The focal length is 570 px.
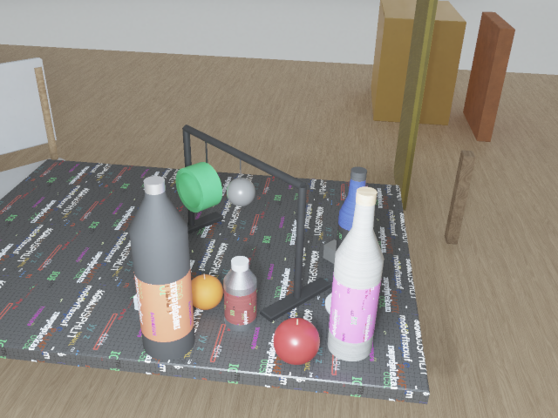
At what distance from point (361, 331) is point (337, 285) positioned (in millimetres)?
91

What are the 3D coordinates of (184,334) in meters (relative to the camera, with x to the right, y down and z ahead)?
(-0.155, 0.207, 0.930)

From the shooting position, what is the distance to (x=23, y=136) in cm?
208.9

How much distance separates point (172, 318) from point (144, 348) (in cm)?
10.2

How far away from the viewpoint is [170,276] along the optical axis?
2.822 feet

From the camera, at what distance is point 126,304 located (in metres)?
1.061

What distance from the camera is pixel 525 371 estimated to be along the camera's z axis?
1907 millimetres

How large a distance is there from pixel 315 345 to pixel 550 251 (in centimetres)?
202.5

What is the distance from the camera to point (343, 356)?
3.096 ft

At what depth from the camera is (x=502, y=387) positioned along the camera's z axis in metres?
1.840

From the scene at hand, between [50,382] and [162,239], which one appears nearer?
[162,239]

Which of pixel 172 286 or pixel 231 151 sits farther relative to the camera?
pixel 231 151

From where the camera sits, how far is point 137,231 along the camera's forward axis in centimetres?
83.1

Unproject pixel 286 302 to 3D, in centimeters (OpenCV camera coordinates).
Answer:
(1.4, 17.5, 105.8)

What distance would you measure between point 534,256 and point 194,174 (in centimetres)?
193.3

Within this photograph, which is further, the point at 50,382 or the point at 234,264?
the point at 50,382

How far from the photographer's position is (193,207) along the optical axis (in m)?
1.170
